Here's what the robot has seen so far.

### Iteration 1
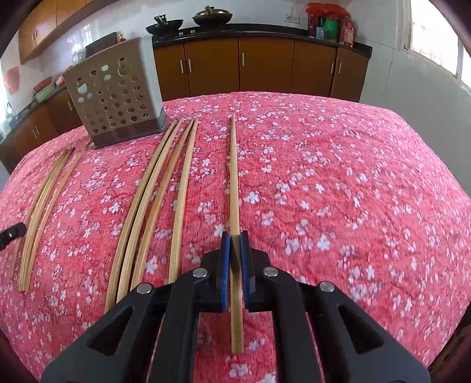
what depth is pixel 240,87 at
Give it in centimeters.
approximately 124 cm
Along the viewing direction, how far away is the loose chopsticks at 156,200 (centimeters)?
approximately 15 cm
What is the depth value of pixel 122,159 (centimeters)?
approximately 20 cm

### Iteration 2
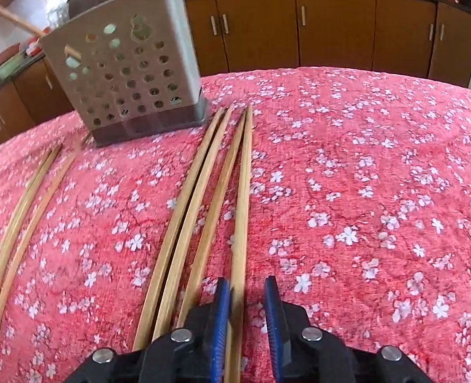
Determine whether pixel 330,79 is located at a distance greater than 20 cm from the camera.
yes
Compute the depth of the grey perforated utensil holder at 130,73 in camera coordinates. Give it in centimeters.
approximately 20 cm
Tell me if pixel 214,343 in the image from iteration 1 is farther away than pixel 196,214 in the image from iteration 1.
no
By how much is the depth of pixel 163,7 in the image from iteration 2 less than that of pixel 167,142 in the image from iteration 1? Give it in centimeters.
5 cm
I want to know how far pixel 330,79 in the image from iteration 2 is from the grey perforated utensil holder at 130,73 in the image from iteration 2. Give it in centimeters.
approximately 23 cm
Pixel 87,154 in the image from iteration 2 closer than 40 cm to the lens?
yes
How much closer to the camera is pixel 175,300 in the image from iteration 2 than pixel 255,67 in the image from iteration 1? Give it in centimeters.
99 cm
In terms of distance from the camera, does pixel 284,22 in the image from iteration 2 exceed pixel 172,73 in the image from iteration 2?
yes
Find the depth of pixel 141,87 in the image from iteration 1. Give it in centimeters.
approximately 18 cm
